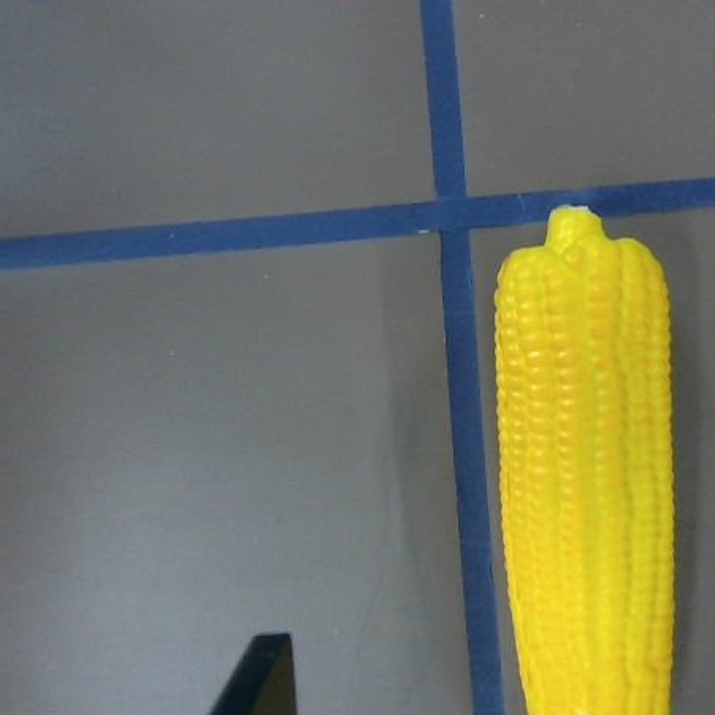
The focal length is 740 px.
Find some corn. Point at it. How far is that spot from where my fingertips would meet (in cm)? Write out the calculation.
Where the fingertips would meet: at (513, 648), depth ≈ 16.0 cm
Corn: at (582, 474), depth ≈ 19.0 cm
Ahead = object depth − fingertip depth = 19.0 − 16.0 = 3.0 cm
Right of the fingertips ≈ 2.0 cm
Down from the fingertips ≈ -3.4 cm
Distance = √(ahead² + right² + down²) = √(3.0² + 2.0² + (-3.4)²) = 5.0 cm
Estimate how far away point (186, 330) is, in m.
0.235
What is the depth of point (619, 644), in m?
0.192
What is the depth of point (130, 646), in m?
0.237
